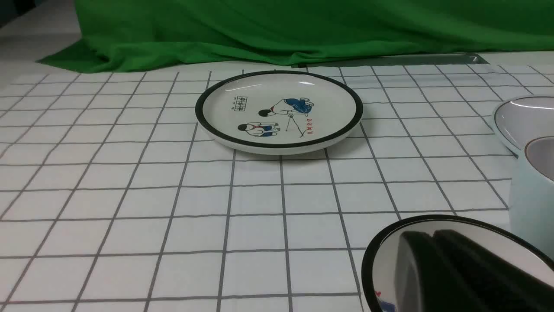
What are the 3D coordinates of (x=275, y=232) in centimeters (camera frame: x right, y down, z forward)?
(-0.2, 5.7, 30.9)

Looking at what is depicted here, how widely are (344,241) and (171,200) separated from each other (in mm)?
152

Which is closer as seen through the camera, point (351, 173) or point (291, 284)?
point (291, 284)

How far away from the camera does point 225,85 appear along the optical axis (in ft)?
1.606

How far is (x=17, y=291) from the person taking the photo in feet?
0.871

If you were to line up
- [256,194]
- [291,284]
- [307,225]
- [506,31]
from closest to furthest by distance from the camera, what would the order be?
[291,284] → [307,225] → [256,194] → [506,31]

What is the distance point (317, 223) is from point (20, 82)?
47.6 centimetres

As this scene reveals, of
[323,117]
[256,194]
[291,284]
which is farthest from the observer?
[323,117]

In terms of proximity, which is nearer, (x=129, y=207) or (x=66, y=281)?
(x=66, y=281)

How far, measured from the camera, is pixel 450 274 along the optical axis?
0.305ft

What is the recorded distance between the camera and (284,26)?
1.948 ft

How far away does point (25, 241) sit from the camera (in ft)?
0.992

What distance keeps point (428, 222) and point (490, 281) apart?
16.0 cm

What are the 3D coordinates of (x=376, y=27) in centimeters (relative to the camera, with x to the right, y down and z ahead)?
(15.1, -20.4, 60.2)

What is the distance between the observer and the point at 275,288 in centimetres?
26.6

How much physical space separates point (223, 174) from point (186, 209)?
0.183 ft

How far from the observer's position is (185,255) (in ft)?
0.952

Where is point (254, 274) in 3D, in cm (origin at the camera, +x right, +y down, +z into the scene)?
(-1.7, 8.0, 27.6)

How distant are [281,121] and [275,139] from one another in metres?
0.039

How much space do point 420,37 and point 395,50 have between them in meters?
0.046

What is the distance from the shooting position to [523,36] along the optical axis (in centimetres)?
62.9

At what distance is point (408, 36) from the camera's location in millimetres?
611

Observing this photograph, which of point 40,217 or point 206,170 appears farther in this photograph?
point 206,170
